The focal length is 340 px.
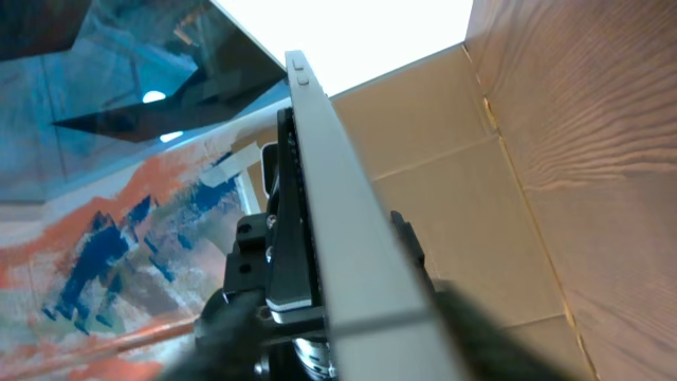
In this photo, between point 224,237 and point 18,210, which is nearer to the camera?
point 224,237

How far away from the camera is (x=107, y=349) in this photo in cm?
96.4

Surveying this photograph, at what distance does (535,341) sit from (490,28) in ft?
1.943

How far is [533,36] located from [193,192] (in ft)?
2.646

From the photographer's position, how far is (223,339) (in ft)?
0.237

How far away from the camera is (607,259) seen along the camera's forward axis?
0.434 meters

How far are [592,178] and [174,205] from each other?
89.8cm

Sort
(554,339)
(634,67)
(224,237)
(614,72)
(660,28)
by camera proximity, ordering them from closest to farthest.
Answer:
(660,28) < (634,67) < (614,72) < (554,339) < (224,237)

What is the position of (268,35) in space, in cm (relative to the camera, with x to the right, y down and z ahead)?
(-10.9, -24.9, 55.5)

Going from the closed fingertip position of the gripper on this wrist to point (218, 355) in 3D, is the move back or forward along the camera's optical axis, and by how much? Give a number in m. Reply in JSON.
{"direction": "back", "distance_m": 0.026}

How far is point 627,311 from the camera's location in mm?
428

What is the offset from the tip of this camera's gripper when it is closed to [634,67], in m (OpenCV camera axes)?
(0.243, -0.134, 0.181)

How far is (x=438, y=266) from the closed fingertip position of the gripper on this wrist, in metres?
0.677

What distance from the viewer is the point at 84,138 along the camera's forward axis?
2.473ft

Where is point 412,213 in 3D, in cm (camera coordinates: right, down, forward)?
(16.4, 5.2, 73.9)

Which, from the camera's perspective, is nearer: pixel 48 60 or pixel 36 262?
pixel 48 60

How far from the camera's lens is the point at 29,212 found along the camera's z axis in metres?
1.040

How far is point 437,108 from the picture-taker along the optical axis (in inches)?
28.73

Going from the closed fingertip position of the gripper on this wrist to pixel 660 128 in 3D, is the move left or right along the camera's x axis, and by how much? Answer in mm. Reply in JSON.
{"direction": "right", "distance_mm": 259}

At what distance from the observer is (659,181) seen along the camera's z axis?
0.293 metres

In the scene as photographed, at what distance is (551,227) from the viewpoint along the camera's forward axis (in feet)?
1.968

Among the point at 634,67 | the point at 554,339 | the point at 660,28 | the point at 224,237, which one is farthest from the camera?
the point at 224,237

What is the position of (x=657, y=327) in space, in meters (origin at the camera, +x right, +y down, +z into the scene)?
(0.357, 0.154, 0.378)

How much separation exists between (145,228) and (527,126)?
939 millimetres

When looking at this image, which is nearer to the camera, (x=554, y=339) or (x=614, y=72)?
(x=614, y=72)

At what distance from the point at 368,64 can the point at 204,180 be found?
504mm

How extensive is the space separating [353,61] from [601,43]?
46.0 centimetres
